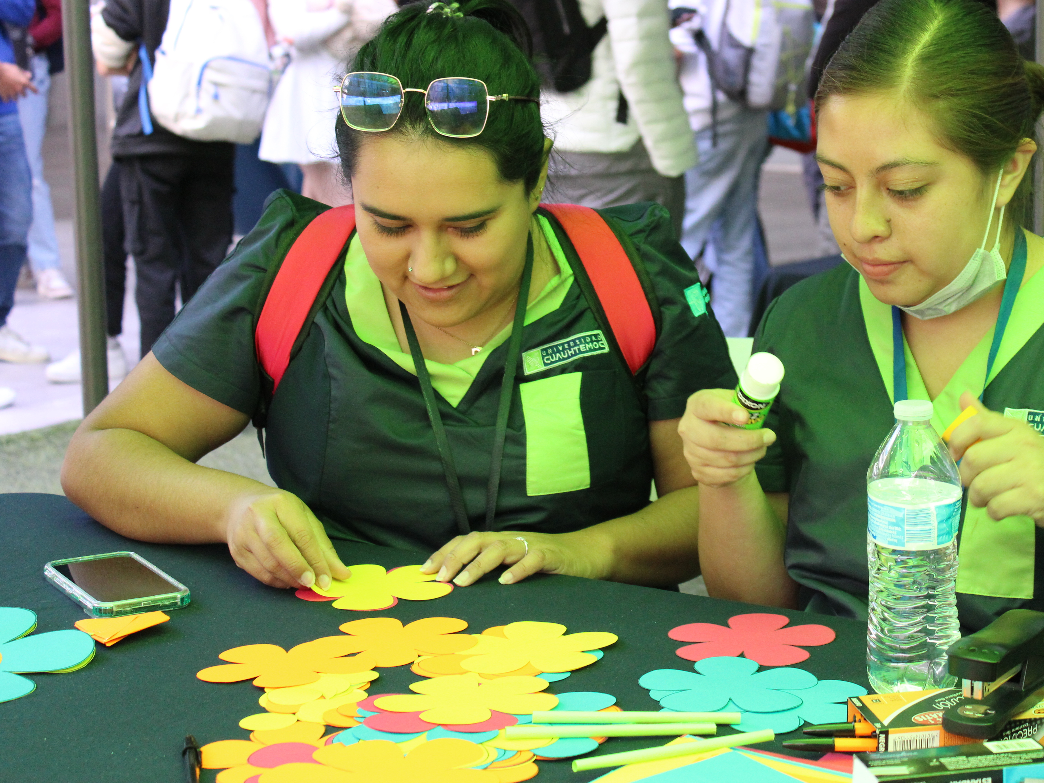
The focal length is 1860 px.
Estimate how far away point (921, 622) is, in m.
1.470
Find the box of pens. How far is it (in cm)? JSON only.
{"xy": [929, 709], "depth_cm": 124.6}
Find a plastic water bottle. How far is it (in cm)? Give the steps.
Position in the image: (913, 556)
Edges: (910, 690), (915, 400)
Size in the image = sqrt((915 - 910)^2 + (690 - 400)^2) = 290 px
Actual size: about 22.6 cm
Distance = focal length * actual size / size in the image = 1860 * 22.6 / 290 = 145.0 cm
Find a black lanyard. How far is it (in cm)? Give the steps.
Position in the image: (503, 407)
Edges: (457, 527), (534, 227)
Size in the image = sqrt((534 - 457)^2 + (527 - 227)^2) = 310 px
Actual size: about 28.8 cm
Distance = focal length * actual size / size in the image = 1860 * 28.8 / 310 = 172.8 cm
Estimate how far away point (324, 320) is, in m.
1.766
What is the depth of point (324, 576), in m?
1.558
